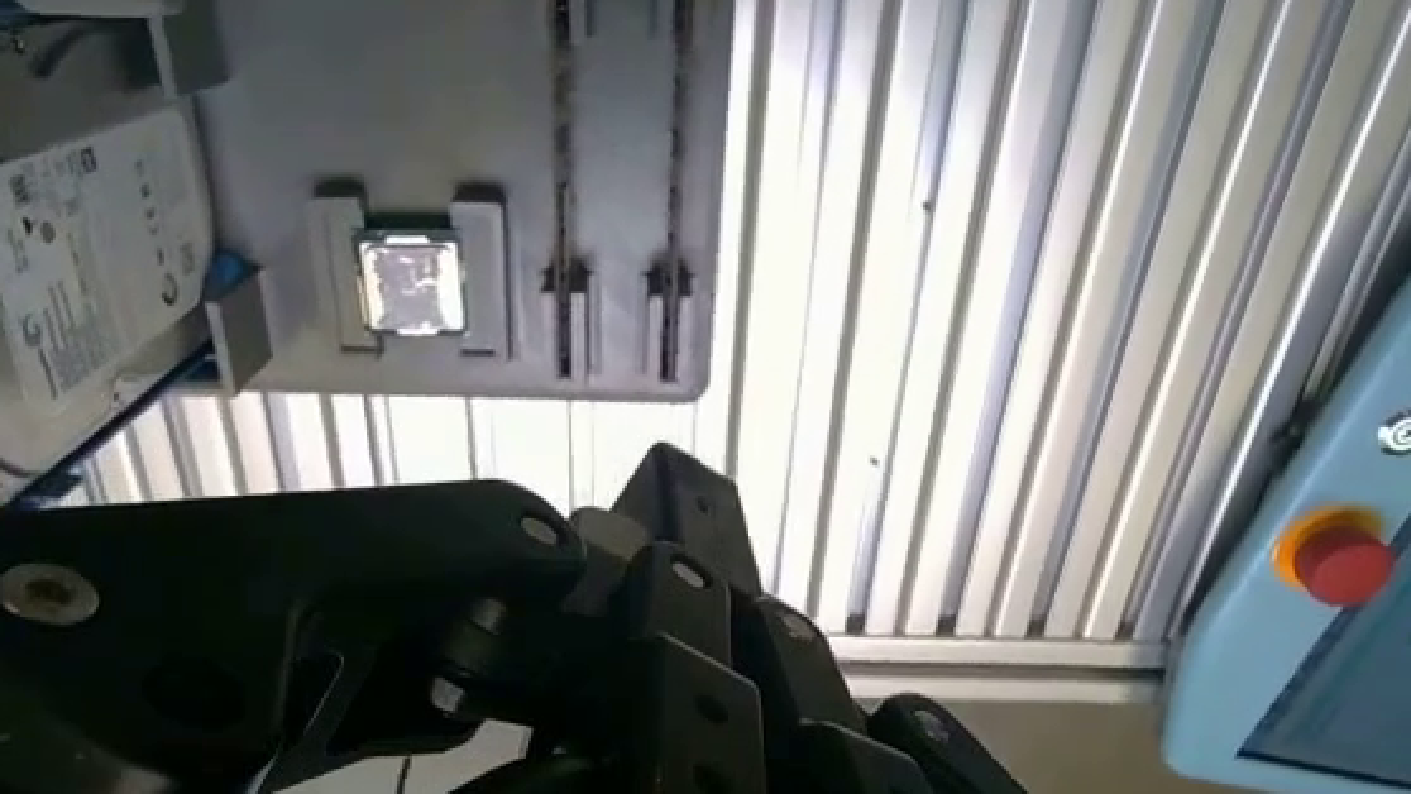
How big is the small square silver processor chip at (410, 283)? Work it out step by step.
Actual size ≈ 3.4 cm
Opposite edges: (410, 233), (410, 335)
Apparent size = 335 - 233 = 102 px
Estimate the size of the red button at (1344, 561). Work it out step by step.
Actual size ≈ 3.0 cm
Opposite edges: (1315, 598), (1369, 531)
Apparent size = √((1369 - 1315)² + (598 - 531)²) = 86 px
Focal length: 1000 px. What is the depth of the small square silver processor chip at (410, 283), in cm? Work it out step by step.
Depth = focal length · actual size / apparent size = 1000 · 3.4 / 102 = 33.3 cm
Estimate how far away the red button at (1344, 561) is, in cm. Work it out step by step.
Depth = focal length · actual size / apparent size = 1000 · 3.0 / 86 = 34.9 cm
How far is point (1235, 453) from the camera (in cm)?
39.2
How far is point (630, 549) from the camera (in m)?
0.128
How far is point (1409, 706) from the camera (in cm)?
42.1
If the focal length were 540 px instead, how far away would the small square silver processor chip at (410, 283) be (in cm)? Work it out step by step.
Depth = focal length · actual size / apparent size = 540 · 3.4 / 102 = 18.0 cm
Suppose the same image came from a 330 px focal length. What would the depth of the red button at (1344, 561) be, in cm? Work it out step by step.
Depth = focal length · actual size / apparent size = 330 · 3.0 / 86 = 11.5 cm
